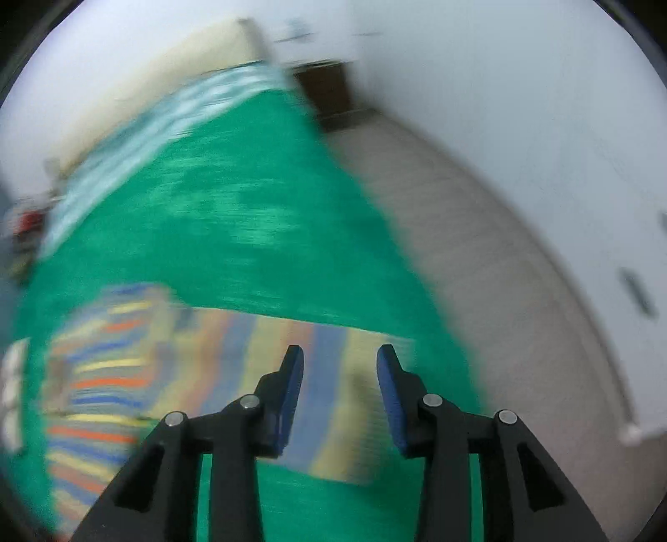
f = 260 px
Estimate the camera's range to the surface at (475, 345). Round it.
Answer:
That's 64 centimeters.
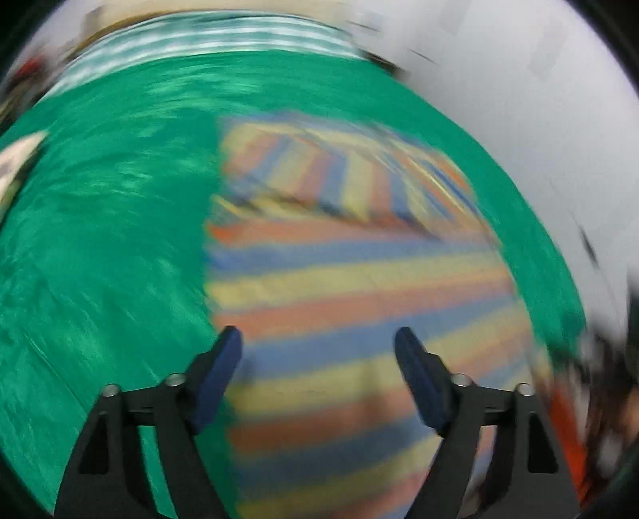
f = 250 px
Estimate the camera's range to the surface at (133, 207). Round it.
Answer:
That's 20 centimeters.
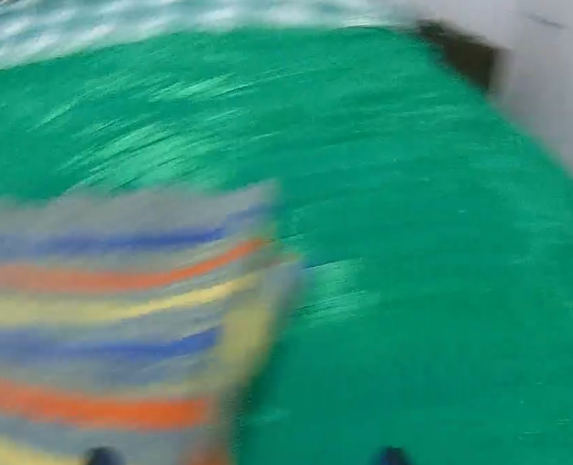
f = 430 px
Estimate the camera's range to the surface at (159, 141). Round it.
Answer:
That's 34 centimeters.
